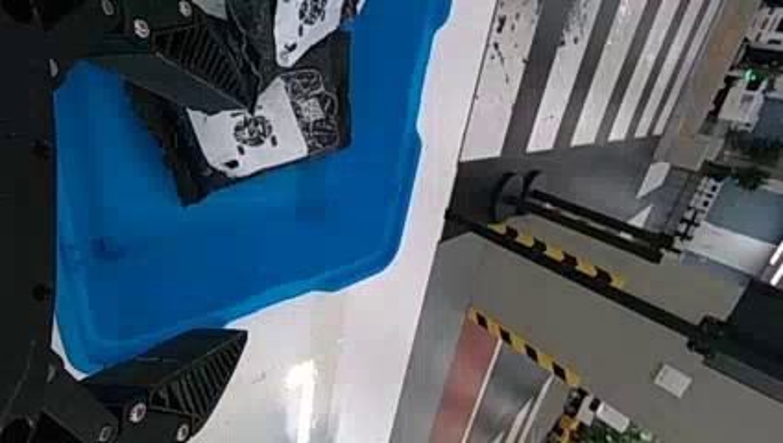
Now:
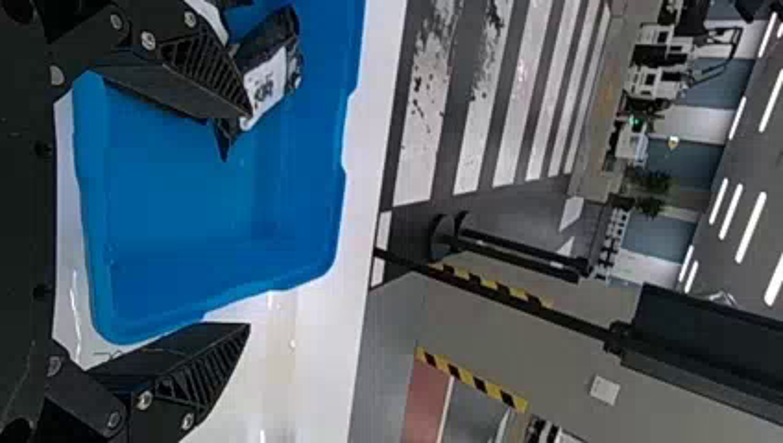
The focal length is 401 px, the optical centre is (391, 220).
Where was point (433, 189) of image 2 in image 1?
[504, 144]
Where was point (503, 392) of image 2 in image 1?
[555, 364]
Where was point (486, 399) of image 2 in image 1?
[535, 366]
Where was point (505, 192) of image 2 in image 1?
[583, 153]
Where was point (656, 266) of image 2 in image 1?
[744, 245]
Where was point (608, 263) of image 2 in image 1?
[686, 236]
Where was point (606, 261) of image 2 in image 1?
[684, 234]
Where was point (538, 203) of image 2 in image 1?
[617, 167]
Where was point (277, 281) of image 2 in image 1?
[326, 279]
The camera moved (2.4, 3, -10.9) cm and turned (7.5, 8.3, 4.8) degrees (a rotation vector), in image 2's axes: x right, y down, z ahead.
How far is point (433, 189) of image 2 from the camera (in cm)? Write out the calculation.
In image 1: (504, 144)
Lens distortion: small
With the camera's turn undone = (504, 144) rotated by (-7.5, -8.3, -4.8) degrees = (438, 192)
Shift in x = 438 − 433 = 5 px, too small to triangulate
Depth by eye ≈ 245.3 cm
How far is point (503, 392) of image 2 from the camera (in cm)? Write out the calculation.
In image 1: (555, 364)
Lens distortion: small
With the camera's turn undone = (555, 364) rotated by (-7.5, -8.3, -4.8) degrees = (511, 405)
Shift in y = 405 − 392 = 13 px
Pixels from centre = 405 − 220 = 185 px
Depth = (focal length × move down − pixels from centre × move ahead) / shift = (401 × 3 − 185 × (-10.9)) / 13 = (1203 − (-2016.5)) / 13 = 3219.5 / 13 = 247.7 cm
